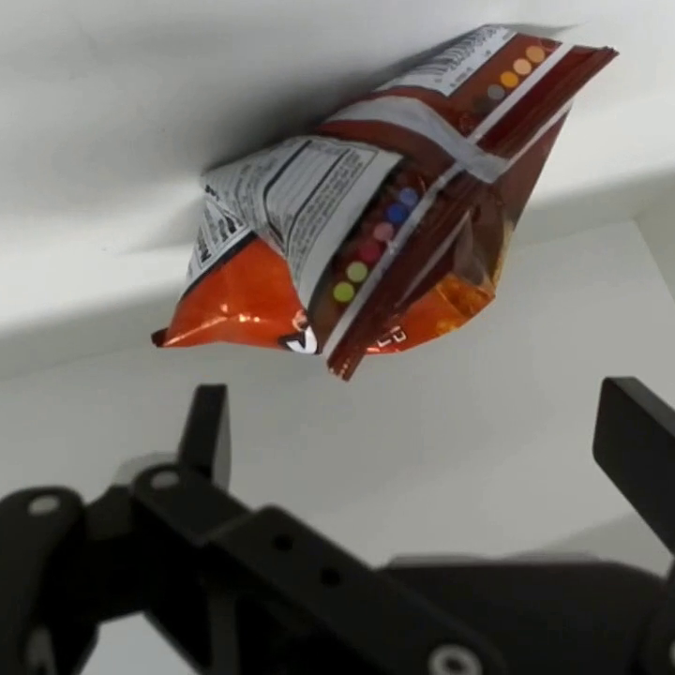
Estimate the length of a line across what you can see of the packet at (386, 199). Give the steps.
Actual size: about 7.8 cm
Edges: (339, 111), (455, 327)
Size in the image = sqrt((455 - 339)^2 + (327 - 111)^2) = 245 px
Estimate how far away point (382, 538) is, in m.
0.411
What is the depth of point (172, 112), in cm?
20.7
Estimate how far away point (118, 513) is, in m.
0.113
